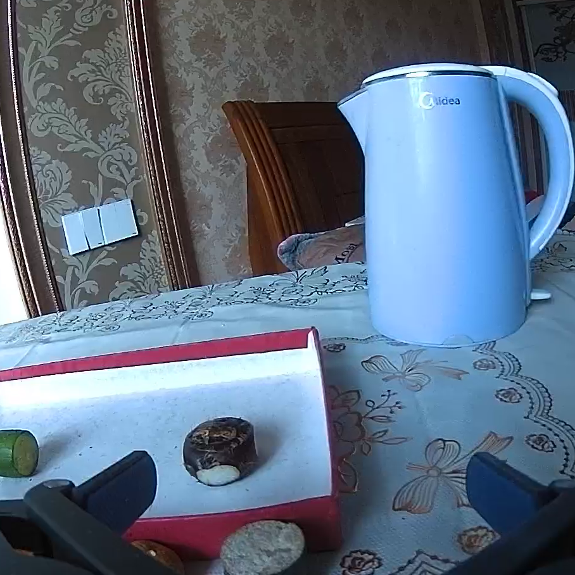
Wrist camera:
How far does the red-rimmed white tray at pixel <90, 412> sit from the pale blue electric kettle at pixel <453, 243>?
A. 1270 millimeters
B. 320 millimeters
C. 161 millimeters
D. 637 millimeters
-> B
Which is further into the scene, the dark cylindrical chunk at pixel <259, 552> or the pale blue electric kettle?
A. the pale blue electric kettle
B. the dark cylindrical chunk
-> A
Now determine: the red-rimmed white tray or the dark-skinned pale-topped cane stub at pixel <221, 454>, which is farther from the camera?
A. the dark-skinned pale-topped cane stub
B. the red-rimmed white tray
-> B
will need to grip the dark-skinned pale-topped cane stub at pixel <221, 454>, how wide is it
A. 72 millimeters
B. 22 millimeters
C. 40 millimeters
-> C
